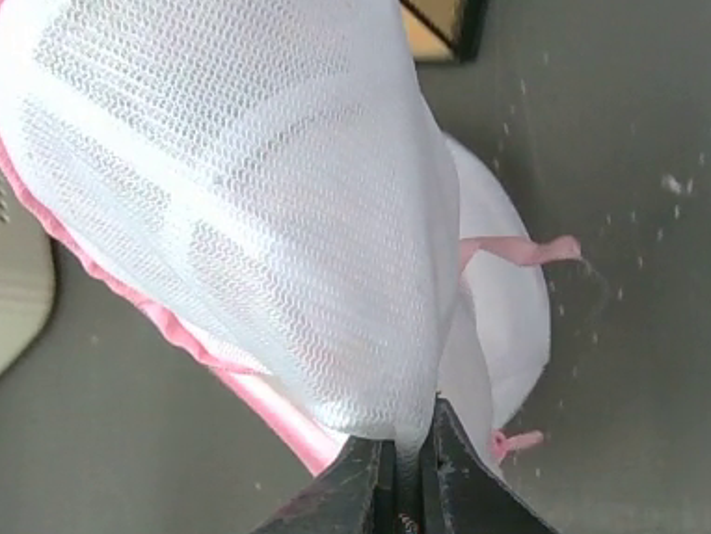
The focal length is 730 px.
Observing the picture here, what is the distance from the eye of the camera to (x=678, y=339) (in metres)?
0.28

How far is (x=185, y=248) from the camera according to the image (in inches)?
4.36

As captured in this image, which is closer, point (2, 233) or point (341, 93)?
point (341, 93)

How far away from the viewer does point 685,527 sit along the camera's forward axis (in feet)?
0.86

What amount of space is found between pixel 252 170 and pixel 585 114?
245 millimetres

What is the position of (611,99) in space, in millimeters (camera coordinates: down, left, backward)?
(-72, -111, -310)

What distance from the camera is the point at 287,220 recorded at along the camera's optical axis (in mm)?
107

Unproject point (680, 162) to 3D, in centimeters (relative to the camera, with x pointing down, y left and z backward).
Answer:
(-4.3, -13.2, -28.8)

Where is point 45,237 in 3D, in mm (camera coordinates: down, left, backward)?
(-19, 210, -522)

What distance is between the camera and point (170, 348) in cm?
44.7

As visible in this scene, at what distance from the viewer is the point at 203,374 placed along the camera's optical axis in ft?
1.40

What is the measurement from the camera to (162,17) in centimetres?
10.5

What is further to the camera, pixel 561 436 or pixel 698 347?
pixel 561 436

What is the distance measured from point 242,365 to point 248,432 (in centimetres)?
27.4

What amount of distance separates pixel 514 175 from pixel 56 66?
25.5 cm

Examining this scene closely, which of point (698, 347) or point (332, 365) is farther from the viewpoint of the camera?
point (698, 347)

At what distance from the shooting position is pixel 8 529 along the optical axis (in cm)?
51.5

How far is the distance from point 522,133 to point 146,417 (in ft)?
0.92

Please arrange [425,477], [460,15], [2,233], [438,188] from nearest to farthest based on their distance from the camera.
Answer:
[425,477] < [438,188] < [460,15] < [2,233]

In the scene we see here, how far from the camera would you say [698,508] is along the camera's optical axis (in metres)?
0.26

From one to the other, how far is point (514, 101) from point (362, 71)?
23.8 centimetres

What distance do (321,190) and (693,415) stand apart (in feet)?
0.72

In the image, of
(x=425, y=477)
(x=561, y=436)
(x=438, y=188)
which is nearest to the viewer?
(x=425, y=477)
